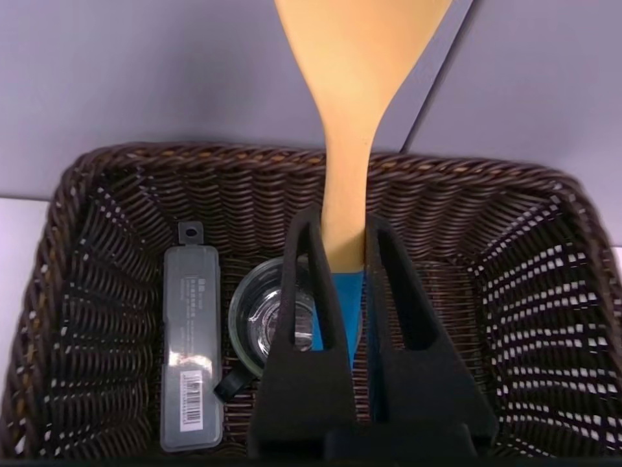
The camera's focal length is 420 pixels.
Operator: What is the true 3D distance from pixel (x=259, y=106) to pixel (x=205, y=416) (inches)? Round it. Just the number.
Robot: 7
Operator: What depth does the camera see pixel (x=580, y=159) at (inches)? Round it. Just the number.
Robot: 10
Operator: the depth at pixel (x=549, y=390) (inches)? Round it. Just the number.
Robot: 10
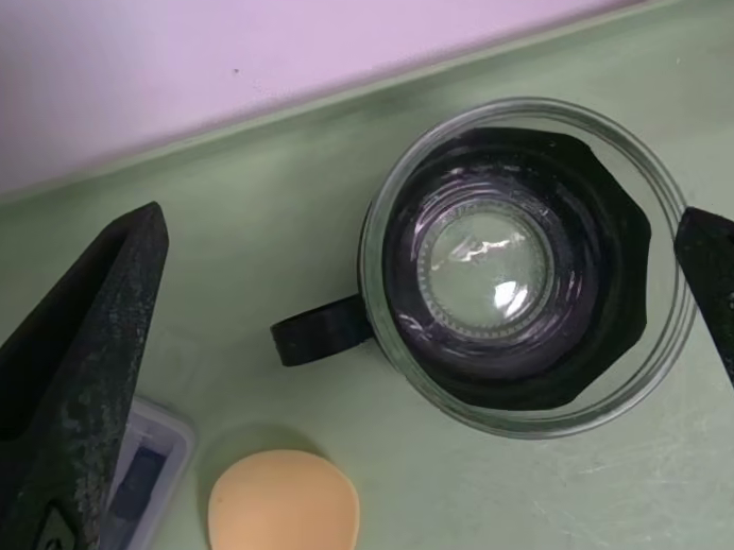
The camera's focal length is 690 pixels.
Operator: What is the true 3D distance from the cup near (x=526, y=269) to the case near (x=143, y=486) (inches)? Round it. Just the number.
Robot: 5
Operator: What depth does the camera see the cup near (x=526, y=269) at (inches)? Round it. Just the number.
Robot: 8
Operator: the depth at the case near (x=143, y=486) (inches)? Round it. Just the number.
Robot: 7
